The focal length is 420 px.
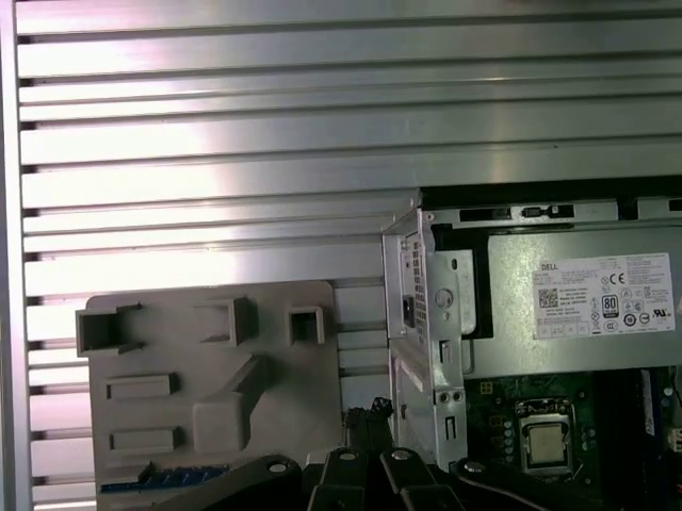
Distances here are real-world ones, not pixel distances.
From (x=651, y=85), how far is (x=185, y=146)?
1.432 ft

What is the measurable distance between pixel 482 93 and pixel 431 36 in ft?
0.232

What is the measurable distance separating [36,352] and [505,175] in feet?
1.484

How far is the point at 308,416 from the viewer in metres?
0.370

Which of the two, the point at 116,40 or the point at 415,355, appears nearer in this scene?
the point at 415,355

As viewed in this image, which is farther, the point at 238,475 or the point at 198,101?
the point at 198,101

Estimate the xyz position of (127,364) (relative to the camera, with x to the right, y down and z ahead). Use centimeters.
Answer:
(-18.6, 9.1, 36.7)

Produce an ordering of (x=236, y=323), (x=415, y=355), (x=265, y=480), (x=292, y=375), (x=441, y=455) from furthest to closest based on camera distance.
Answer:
(x=292, y=375) → (x=236, y=323) → (x=415, y=355) → (x=441, y=455) → (x=265, y=480)

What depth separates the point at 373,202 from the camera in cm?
38.3

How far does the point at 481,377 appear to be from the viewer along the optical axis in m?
0.224

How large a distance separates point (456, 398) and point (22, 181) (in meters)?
0.408

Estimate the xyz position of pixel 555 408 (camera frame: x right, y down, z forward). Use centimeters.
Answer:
(18.8, 12.8, 36.3)

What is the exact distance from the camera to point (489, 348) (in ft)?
0.737

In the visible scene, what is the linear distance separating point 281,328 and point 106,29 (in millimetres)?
318

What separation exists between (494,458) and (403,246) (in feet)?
0.657

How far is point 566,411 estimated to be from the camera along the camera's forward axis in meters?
0.363

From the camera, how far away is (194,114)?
15.05 inches

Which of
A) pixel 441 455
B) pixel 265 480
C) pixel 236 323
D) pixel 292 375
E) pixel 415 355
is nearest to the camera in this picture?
pixel 265 480

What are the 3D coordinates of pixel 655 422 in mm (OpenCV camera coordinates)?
(261, 133, 345)

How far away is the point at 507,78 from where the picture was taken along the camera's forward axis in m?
0.390

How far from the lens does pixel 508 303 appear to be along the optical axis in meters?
0.225

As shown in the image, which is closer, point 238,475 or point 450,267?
point 238,475

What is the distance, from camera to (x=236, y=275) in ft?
1.240
